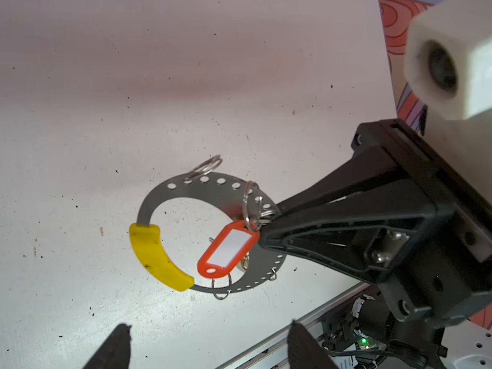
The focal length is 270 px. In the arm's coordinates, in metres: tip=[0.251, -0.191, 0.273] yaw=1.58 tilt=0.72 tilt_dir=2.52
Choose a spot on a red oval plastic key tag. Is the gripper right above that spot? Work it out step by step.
Red oval plastic key tag: pixel (236, 240)
Spot straight below the gripper: (104, 252)
Gap right in the image ≈ 0.040 m
Gap up in the image ≈ 0.029 m
Image right, in the arm's axes = (cos(yaw), sin(yaw)) = (cos(1.58), sin(1.58)) = (-0.009, 1.000)
Image up, in the arm's axes = (-sin(yaw), cos(yaw)) = (-1.000, -0.009)
Move = gap right × image right + gap up × image up = 0.040 × (-0.009, 1.000) + 0.029 × (-1.000, -0.009) = (-0.029, 0.040) m
New position = tip + move = (0.251, -0.191) + (-0.029, 0.040) = (0.222, -0.151) m
Distance to move = √((-0.029)² + 0.040²) = 0.049 m
Lined up (within 0.02 m)? 0.049 ≥ 0.02, so no
